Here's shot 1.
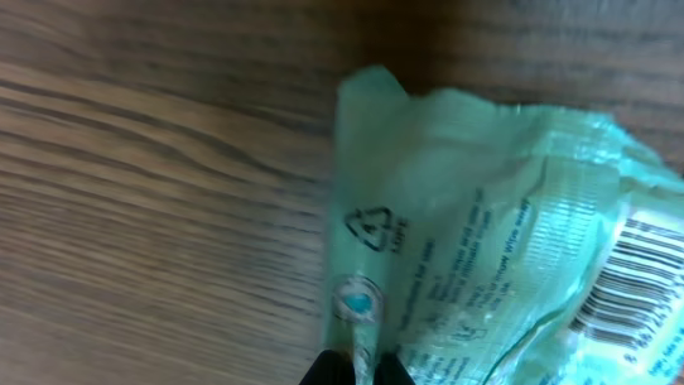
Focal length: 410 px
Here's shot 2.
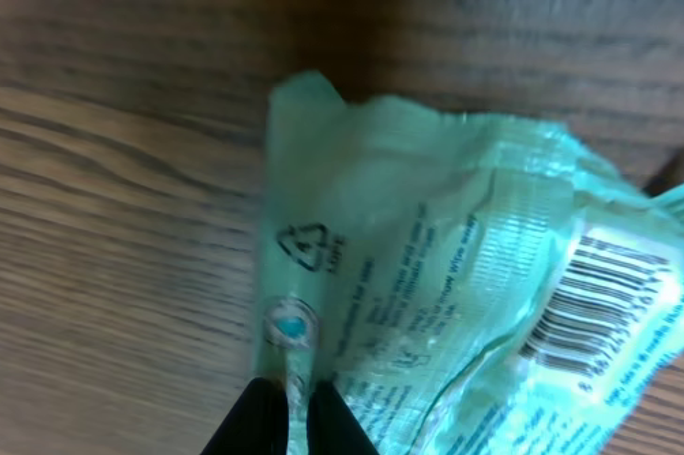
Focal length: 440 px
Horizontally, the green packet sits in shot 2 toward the right.
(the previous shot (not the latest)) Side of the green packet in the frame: right.
